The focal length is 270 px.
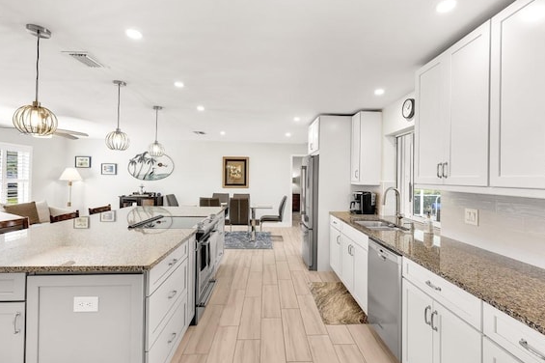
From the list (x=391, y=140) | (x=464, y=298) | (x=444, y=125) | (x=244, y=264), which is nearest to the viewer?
(x=464, y=298)

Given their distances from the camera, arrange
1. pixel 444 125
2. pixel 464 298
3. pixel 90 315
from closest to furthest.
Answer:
pixel 464 298
pixel 90 315
pixel 444 125

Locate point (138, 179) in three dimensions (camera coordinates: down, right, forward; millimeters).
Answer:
(-78, -3738, 7674)

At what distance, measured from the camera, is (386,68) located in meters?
2.38

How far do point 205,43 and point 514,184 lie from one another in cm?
217

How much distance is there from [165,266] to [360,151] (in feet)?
9.57

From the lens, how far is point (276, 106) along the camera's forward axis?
3.77 metres

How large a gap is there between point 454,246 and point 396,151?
1.89 meters

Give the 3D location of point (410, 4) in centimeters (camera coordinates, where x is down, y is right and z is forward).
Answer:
(-102, 80, 150)

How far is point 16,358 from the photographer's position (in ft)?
5.07

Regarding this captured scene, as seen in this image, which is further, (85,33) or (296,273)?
(296,273)

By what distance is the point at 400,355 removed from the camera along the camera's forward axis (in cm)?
190

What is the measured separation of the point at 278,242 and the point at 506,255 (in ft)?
14.7

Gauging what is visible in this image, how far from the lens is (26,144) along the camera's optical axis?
6.25 metres

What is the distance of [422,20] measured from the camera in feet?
5.41

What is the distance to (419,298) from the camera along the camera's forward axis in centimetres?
168

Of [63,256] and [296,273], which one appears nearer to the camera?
[63,256]

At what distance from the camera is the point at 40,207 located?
586 cm

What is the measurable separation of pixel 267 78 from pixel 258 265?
2.89 meters

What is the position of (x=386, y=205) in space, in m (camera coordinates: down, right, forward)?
(0.32, 1.57, 3.65)

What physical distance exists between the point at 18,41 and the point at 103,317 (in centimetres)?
215

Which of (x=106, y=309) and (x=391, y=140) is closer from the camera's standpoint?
(x=106, y=309)

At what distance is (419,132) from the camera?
217 centimetres
